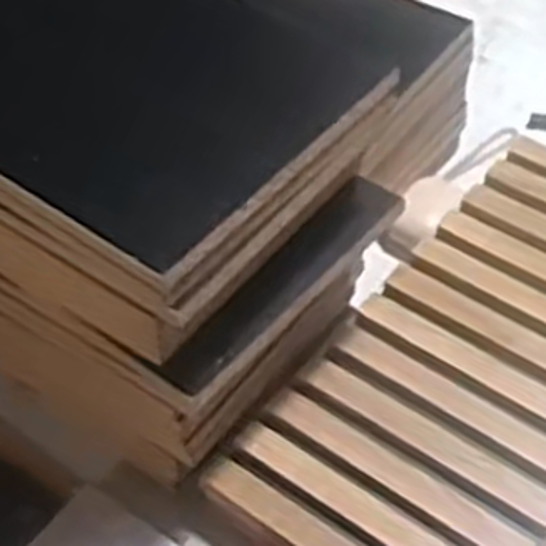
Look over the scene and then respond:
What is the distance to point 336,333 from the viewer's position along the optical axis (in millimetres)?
759

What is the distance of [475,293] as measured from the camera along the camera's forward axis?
773 millimetres

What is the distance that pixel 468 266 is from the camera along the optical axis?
78.6 cm

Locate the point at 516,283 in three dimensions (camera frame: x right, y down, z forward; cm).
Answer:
(16.5, 0.7, 77.7)

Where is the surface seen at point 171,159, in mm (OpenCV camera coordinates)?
(-78, -87, 886)

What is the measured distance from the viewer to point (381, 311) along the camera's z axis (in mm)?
770

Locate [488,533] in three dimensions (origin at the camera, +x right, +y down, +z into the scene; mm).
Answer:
(123, 149, 657)

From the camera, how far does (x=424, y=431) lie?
703mm

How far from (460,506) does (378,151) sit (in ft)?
0.829

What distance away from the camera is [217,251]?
0.560 m

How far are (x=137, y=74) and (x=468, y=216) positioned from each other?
10.89 inches

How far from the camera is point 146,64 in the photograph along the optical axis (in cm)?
88.7

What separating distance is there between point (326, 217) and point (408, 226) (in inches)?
6.56

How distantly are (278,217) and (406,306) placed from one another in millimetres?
216

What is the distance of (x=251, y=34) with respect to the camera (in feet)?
2.917

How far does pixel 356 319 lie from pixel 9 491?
9.82 inches

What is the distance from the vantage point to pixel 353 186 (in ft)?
2.234

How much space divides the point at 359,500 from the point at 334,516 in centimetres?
1.8
